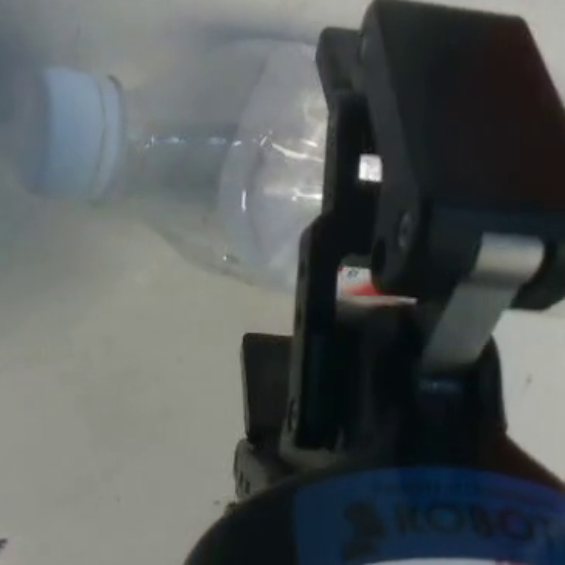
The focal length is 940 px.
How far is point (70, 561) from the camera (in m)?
0.442
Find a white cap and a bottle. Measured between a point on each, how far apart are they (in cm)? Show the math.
White cap: at (71, 143), depth ≈ 22.7 cm
Bottle: at (209, 149), depth ≈ 23.7 cm
Difference in the image plane ≈ 3.3 cm
Depth difference = 23.7 - 22.7 = 1.0 cm
Straight-line distance = √(difference in the image plane² + depth difference²) = √(3.3² + 1.0²) = 3.4 cm
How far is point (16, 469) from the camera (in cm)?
38.0
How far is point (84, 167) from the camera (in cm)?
23.1
